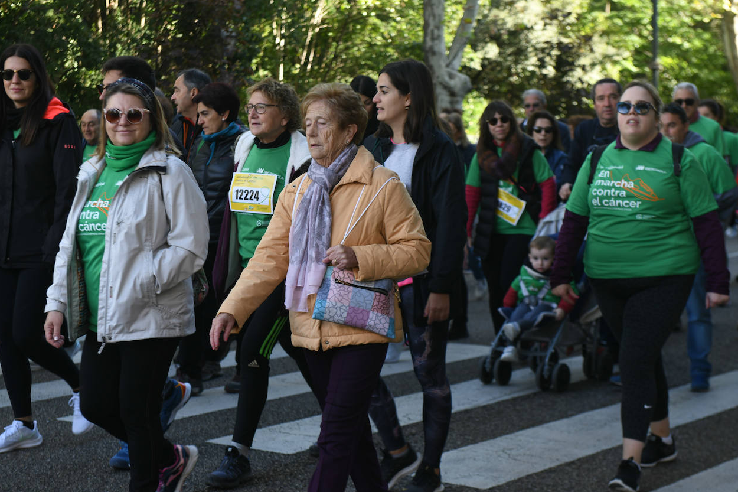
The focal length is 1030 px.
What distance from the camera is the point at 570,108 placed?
33.7 meters

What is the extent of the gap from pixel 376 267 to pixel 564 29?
31386 millimetres

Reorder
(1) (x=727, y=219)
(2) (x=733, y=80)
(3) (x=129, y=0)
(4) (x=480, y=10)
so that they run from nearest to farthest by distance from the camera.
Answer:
(1) (x=727, y=219)
(3) (x=129, y=0)
(4) (x=480, y=10)
(2) (x=733, y=80)

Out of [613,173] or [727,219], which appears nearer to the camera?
[613,173]

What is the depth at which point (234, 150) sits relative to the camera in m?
5.81

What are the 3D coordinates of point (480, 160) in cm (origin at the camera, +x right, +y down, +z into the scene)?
(92, -70, 844)

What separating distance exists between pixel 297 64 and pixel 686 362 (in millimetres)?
12860

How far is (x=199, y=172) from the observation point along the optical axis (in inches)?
252

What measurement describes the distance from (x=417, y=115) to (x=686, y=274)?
5.42 feet

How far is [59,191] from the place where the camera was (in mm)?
5273

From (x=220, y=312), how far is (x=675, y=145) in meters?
2.73

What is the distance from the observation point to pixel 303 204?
154 inches

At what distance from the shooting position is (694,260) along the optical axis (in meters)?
5.28

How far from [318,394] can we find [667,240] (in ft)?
7.18

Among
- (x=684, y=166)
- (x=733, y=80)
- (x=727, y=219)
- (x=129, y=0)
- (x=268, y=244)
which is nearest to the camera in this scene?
(x=268, y=244)

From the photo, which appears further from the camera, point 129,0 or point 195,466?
point 129,0

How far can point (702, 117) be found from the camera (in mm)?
10326

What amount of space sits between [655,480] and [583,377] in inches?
112

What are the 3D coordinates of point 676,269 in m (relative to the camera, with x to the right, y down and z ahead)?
(1.56, 0.12, 5.20)

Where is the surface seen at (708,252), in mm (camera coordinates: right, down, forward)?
(1726, 33, 5209)

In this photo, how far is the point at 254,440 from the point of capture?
5946 mm

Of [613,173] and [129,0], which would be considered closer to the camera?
[613,173]

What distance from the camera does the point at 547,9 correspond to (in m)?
33.0
